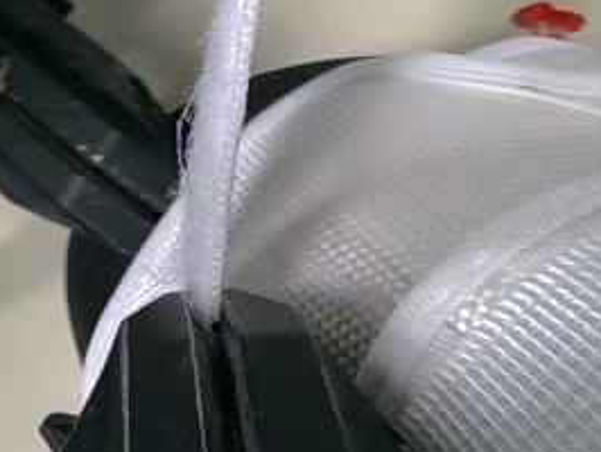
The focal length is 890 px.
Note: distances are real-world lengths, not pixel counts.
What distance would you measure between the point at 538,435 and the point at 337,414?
0.67 inches

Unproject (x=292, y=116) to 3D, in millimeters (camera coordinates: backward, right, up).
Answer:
(-124, -1, 15)

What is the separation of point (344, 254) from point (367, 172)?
0.014 metres

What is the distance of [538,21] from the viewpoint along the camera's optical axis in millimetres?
185

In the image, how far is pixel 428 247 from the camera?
10.3cm

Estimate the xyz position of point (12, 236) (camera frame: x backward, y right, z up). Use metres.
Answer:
(-0.203, -0.069, -0.002)

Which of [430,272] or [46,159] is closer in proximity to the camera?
[430,272]

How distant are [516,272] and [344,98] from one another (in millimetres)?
48

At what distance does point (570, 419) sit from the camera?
0.251 feet

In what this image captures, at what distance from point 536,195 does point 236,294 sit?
3.5 cm

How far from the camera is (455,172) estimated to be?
0.113 meters

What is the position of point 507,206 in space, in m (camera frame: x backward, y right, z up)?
(-0.104, 0.023, 0.002)

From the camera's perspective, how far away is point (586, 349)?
0.079 metres

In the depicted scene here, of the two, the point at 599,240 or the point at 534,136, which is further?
the point at 534,136

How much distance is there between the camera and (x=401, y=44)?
193 mm

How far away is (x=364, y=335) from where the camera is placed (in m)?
0.096

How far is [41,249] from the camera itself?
198 millimetres

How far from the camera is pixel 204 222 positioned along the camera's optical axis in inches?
3.79

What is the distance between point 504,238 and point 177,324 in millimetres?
33
